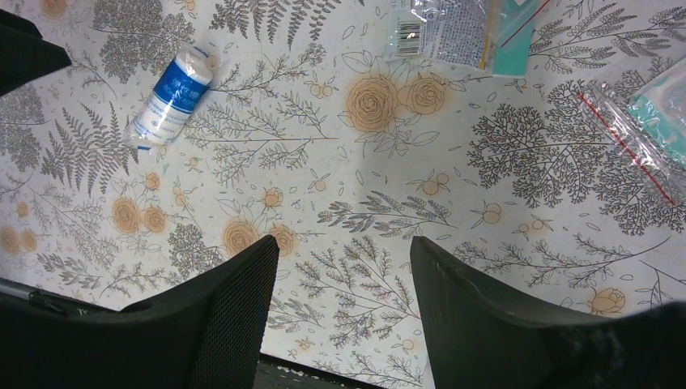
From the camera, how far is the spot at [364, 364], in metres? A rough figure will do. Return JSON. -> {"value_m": 0.30}
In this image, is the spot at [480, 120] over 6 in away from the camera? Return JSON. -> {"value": true}
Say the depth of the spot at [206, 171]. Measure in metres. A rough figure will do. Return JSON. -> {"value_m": 0.33}
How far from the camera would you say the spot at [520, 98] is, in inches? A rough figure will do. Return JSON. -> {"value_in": 9}
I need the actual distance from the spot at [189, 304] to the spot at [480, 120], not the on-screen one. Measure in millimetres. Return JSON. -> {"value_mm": 225}
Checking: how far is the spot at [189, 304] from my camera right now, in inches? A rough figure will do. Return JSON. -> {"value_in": 3}
